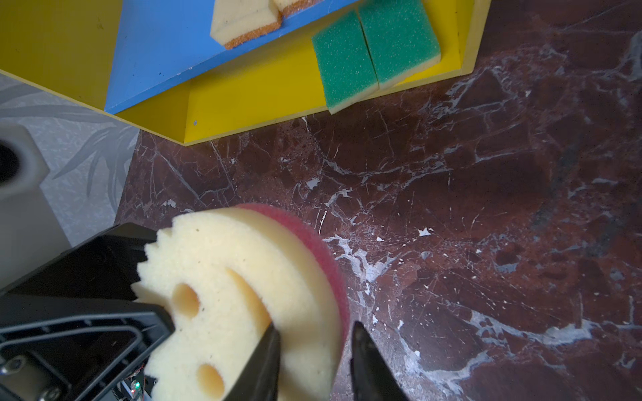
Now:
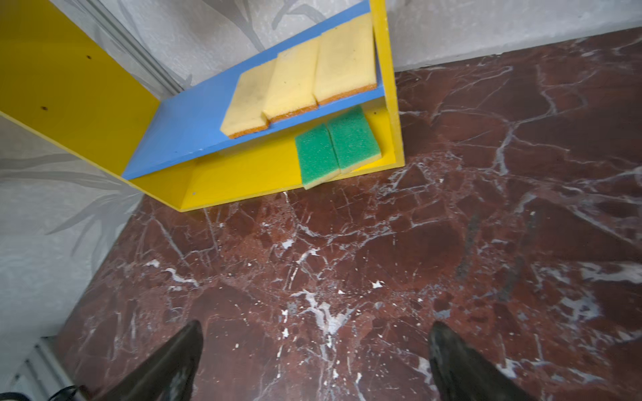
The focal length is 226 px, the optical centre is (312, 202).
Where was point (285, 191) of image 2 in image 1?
[304, 117]
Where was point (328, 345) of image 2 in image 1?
[366, 292]
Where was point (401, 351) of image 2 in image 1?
[450, 303]
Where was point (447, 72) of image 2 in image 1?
out of view
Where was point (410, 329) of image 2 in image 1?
[462, 282]
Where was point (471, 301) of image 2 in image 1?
[548, 255]
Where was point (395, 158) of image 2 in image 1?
[460, 61]
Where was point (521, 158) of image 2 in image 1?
out of view
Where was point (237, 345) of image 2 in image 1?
hidden
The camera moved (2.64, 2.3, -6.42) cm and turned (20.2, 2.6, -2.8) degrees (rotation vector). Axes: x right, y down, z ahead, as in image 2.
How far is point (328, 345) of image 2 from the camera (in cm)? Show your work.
Same point in image 1: (366, 292)
Lens distortion: small, but non-square pixels can throw off triangulation
Depth ≈ 28.8 cm
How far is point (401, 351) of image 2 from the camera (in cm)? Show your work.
Same point in image 1: (450, 303)
Lens distortion: small, but non-square pixels can throw off triangulation
Depth ≈ 25.5 cm
